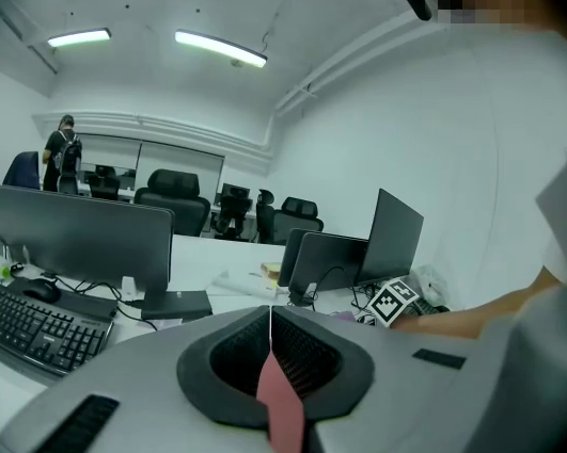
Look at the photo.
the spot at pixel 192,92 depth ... 215.0 cm
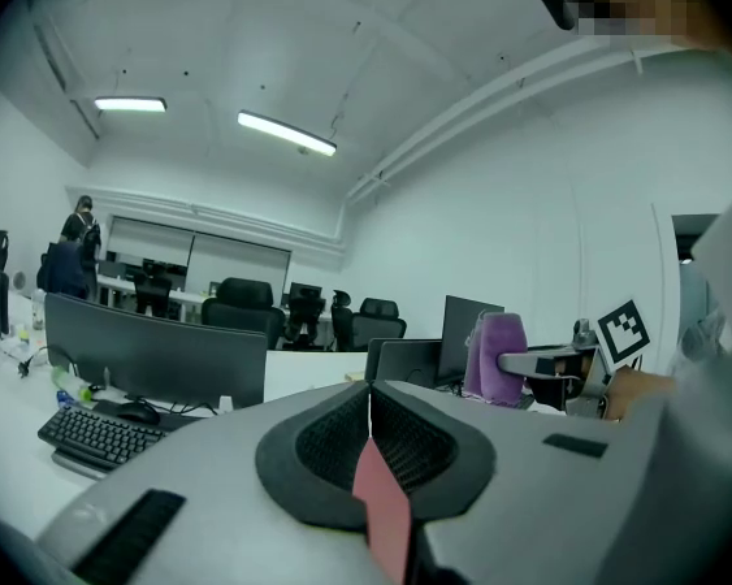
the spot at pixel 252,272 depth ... 319.2 cm
